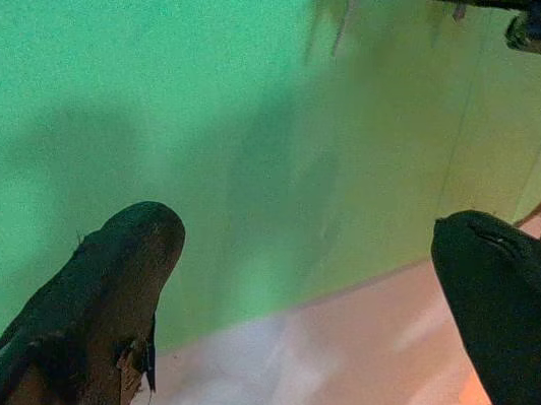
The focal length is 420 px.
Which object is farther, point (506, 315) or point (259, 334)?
point (259, 334)

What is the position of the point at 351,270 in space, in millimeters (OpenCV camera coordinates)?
(75, 63, 387)

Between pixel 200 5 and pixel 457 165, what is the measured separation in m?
0.26

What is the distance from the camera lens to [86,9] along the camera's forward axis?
185 millimetres

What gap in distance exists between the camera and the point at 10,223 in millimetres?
226

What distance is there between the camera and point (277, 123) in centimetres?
26.2

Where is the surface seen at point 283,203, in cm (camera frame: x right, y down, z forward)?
(0.9, 0.1, 30.2)

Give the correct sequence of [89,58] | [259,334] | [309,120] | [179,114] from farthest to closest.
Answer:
[259,334]
[309,120]
[179,114]
[89,58]

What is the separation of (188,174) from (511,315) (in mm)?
210

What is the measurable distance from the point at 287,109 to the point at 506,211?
12.30 inches

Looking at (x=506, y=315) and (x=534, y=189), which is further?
(x=534, y=189)

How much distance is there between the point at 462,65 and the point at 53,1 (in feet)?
0.85

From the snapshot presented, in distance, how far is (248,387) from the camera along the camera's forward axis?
0.44 metres

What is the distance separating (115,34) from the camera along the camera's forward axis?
0.20m

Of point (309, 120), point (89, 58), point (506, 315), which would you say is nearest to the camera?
point (506, 315)

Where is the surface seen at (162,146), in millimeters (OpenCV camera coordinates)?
(-63, -32, 239)

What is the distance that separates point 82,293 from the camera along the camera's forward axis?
63mm

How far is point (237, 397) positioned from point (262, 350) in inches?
2.92

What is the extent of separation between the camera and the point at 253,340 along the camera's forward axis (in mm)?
390

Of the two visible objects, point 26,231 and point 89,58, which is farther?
point 26,231

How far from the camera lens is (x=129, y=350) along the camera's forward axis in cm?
7.3

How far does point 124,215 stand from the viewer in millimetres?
88

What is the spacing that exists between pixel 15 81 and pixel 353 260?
29.2cm
